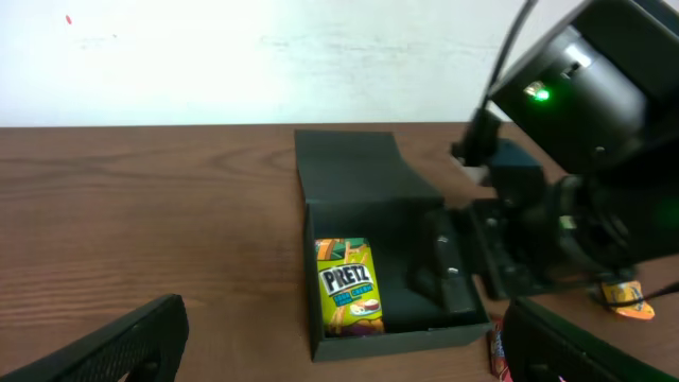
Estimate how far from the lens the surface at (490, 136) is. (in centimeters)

25.0 centimeters

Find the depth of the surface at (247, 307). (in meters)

0.438 meters

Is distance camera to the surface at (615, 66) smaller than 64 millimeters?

no

